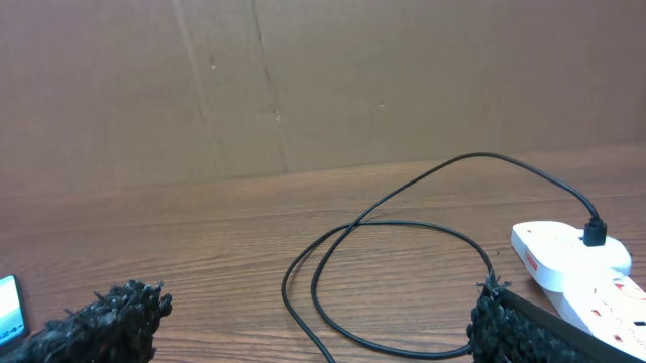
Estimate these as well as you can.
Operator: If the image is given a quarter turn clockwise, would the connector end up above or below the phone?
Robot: below
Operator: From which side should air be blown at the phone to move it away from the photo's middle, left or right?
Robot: right
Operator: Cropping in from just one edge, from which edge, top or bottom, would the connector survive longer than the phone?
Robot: bottom
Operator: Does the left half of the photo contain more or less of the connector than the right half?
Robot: less
